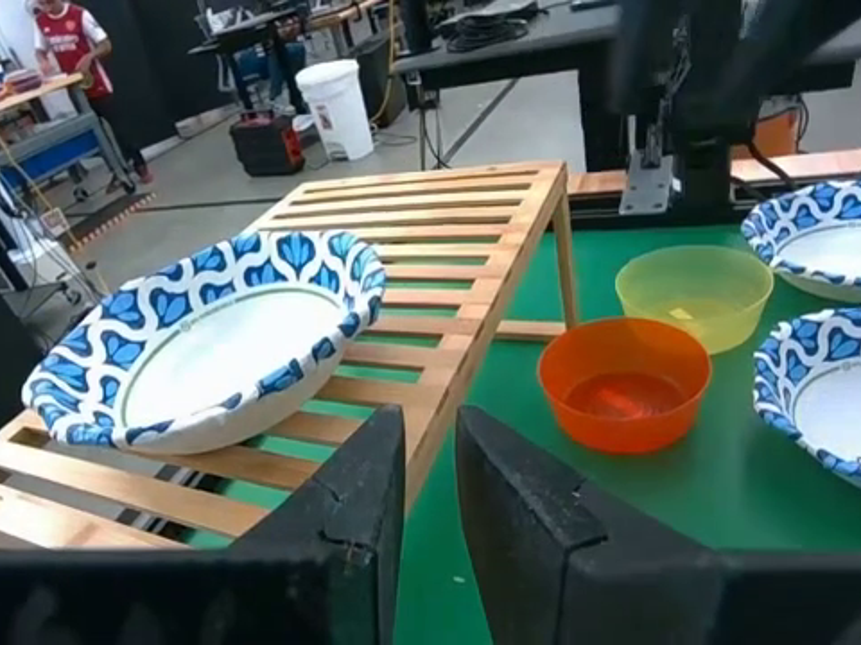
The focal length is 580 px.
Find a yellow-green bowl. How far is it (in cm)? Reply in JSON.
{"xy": [696, 287], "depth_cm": 52.0}
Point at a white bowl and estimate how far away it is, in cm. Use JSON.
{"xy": [194, 361], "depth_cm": 32.2}
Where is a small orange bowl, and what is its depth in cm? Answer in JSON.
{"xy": [625, 368], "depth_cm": 47.7}
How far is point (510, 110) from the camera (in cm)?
362.6
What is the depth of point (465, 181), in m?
0.465
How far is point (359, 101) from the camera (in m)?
3.533
